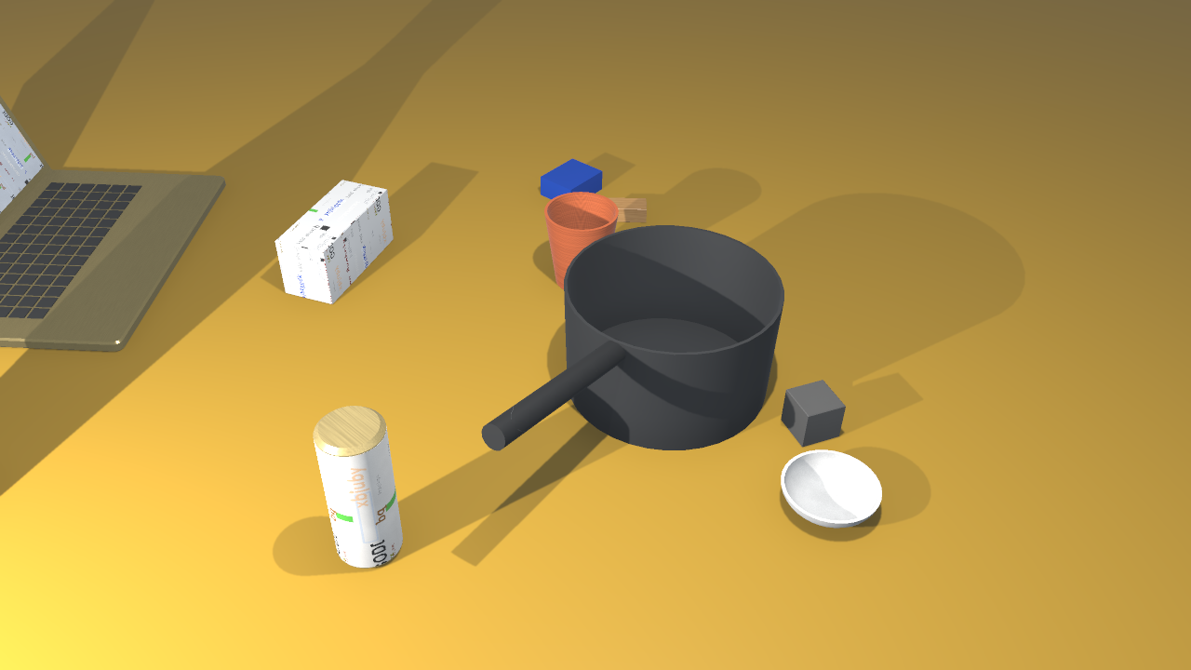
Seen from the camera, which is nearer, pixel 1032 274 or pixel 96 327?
pixel 96 327

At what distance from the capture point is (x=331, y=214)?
1115 millimetres

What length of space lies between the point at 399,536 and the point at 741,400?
32.0 centimetres

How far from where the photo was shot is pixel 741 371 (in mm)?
902

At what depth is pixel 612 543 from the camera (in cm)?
85.5

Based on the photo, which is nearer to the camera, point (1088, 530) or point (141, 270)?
point (1088, 530)

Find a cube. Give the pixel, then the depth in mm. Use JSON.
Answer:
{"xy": [812, 413], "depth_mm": 925}

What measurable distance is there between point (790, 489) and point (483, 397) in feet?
0.986

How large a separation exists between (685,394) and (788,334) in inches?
8.82

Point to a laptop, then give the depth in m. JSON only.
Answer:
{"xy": [86, 245], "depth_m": 1.158}

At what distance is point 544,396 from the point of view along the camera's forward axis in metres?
0.794

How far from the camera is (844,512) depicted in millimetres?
881

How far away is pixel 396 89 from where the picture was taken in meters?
1.507

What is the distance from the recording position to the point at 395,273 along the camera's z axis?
114.9 centimetres

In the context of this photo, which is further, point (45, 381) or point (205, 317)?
point (205, 317)

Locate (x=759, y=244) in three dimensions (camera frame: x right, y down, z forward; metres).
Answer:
(0.191, -0.105, 1.207)

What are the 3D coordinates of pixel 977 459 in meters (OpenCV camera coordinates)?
(0.345, 0.112, 0.939)

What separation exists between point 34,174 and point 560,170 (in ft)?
2.088

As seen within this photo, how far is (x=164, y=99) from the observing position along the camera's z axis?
1.470 metres
